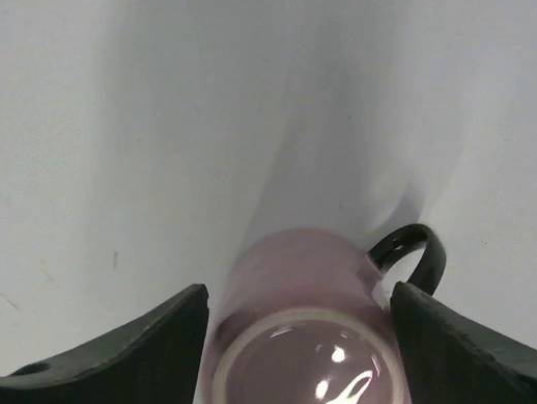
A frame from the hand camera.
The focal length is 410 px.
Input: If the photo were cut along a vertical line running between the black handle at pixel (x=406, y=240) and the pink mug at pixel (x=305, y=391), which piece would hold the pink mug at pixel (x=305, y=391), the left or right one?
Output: left
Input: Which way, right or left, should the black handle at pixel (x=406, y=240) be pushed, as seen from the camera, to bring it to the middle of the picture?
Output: left
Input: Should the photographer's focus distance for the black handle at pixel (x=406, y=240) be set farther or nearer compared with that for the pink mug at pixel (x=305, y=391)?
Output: farther
